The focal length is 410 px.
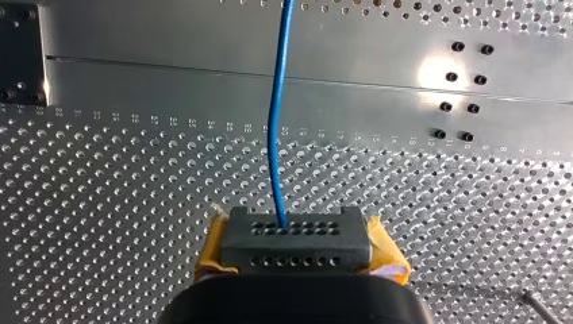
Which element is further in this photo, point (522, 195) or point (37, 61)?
point (522, 195)

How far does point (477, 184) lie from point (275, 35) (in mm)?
278

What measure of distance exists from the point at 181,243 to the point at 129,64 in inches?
8.17

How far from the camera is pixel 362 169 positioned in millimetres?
455

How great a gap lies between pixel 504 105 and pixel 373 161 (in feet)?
0.483

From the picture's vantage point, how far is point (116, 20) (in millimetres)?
404

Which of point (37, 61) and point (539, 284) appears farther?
point (539, 284)

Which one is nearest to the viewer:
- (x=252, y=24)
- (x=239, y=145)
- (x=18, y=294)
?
(x=252, y=24)

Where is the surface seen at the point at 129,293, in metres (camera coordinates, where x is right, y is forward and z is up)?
(-0.195, 0.500, -0.147)

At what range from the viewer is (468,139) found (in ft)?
1.441

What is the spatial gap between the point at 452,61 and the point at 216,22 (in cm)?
24.1

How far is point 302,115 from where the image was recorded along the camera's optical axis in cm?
43.4

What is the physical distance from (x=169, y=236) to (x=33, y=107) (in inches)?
7.84

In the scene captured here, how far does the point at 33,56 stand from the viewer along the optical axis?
410mm

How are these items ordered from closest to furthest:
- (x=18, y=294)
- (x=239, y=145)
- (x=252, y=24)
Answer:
(x=252, y=24)
(x=239, y=145)
(x=18, y=294)

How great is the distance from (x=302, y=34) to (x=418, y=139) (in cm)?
16.8

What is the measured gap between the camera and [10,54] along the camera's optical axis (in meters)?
0.410

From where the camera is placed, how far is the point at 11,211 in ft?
1.523

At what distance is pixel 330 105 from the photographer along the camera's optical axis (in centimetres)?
43.1

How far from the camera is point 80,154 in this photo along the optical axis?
446 mm

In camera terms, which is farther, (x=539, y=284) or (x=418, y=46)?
(x=539, y=284)

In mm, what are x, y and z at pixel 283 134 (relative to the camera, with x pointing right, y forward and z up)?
(-6, 440, 42)

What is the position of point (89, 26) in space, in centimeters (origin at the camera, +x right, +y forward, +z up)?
(-19.7, 40.6, 14.6)
